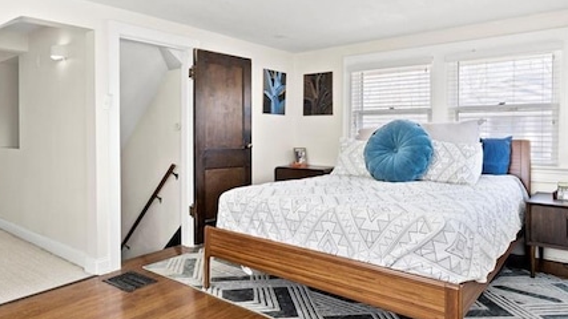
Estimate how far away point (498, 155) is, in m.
3.756
